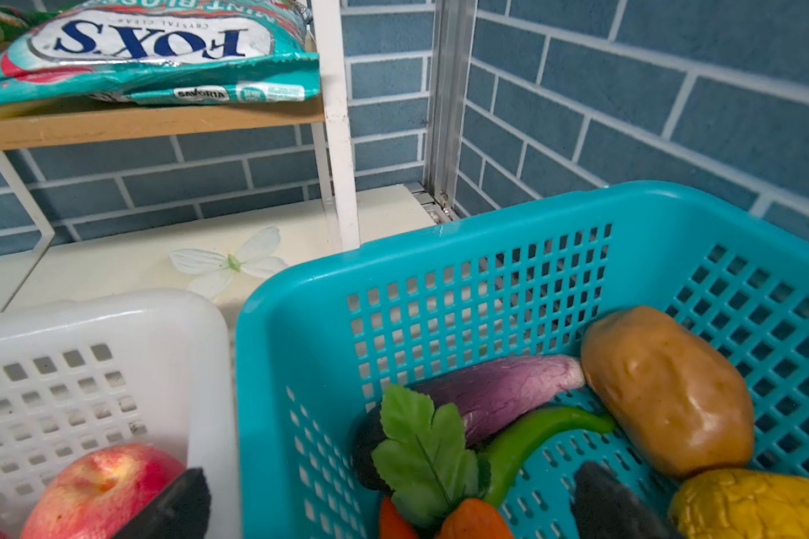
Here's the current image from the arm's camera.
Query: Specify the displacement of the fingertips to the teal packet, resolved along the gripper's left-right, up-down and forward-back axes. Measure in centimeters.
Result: 9.2 cm left, 9.9 cm up and 13.3 cm forward, relative to the hand.
